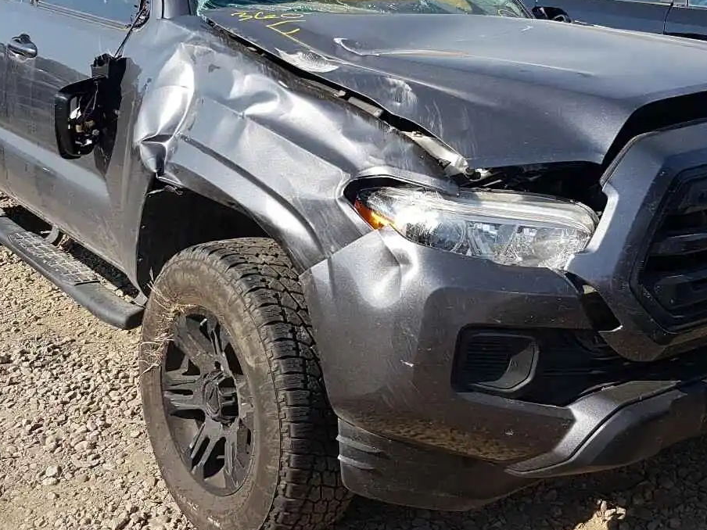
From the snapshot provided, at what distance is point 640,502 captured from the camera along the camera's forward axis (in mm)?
2974

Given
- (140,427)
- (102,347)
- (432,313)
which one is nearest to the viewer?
(432,313)

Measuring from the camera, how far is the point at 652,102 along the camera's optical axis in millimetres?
2249

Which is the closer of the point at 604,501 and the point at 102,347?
the point at 604,501

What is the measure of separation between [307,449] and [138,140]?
1110mm

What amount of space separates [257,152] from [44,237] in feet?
6.01

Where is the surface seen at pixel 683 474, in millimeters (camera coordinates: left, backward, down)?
(-1049, -3107, 664)

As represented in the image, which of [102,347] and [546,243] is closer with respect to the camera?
[546,243]

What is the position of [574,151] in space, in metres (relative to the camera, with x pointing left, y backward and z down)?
(-0.51, -2.20, -0.26)

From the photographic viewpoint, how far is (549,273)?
214 centimetres

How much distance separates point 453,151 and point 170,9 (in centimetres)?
128

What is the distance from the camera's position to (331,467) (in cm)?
247

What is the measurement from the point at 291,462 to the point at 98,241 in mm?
1328

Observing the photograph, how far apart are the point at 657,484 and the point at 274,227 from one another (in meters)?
1.54

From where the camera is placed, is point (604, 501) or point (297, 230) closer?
point (297, 230)

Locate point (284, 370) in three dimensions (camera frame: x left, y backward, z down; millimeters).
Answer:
(170, -2385, 257)

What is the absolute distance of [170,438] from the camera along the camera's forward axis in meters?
2.86

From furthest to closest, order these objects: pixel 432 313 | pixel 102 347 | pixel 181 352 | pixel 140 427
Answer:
pixel 102 347 → pixel 140 427 → pixel 181 352 → pixel 432 313

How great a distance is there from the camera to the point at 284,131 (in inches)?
97.0

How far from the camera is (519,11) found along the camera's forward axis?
3.80m

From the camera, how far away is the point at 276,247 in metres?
2.60

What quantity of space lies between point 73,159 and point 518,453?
1.91 metres

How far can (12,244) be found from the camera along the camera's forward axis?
3.82 meters
